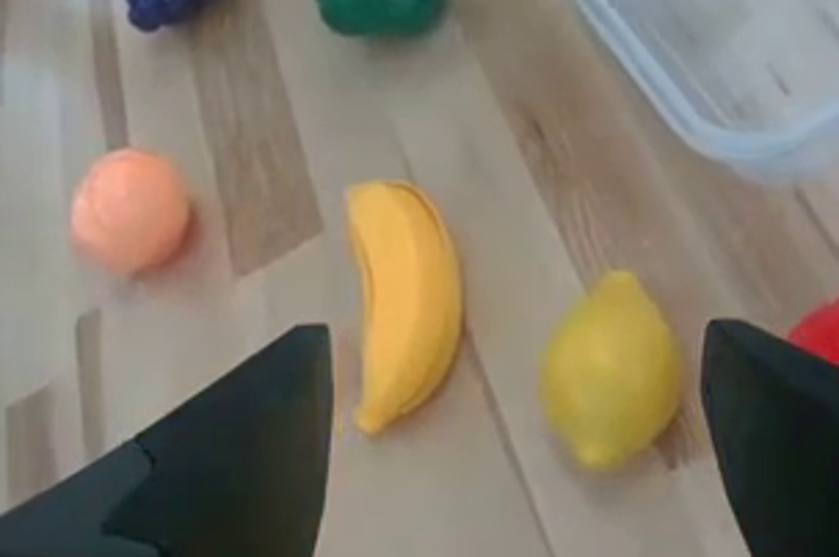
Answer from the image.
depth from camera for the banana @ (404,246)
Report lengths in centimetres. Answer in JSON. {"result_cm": 31.9}
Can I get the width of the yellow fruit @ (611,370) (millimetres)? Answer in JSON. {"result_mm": 44}
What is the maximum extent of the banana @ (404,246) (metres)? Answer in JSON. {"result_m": 0.084}
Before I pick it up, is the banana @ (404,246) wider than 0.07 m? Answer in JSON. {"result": false}
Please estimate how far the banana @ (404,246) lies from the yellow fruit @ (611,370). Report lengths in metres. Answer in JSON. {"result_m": 0.093}
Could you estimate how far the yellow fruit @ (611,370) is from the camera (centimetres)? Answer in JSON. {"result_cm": 25.8}
